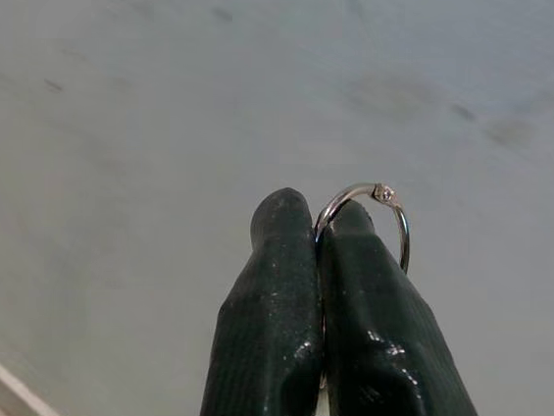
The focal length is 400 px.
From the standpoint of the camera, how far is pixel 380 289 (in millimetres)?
63

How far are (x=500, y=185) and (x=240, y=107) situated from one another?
0.890 feet

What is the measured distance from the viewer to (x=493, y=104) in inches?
13.71

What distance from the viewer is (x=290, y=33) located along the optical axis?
1.307 feet

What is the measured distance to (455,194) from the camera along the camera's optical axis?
37.5cm

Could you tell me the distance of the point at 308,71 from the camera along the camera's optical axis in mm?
400

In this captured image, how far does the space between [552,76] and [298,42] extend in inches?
8.90

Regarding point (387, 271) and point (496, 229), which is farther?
point (496, 229)

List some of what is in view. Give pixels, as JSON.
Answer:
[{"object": "silver key ring", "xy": [397, 231]}]

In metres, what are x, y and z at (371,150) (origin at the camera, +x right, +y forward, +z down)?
(0.093, 0.395, -0.057)

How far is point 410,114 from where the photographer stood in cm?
37.5

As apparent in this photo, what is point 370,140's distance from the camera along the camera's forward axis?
39.3 centimetres

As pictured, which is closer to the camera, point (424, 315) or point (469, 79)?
point (424, 315)

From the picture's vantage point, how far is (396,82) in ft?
1.223

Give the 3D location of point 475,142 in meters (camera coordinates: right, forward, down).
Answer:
(0.181, 0.360, -0.060)

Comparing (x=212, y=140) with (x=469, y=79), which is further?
(x=212, y=140)

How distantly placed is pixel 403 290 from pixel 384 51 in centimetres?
35.5
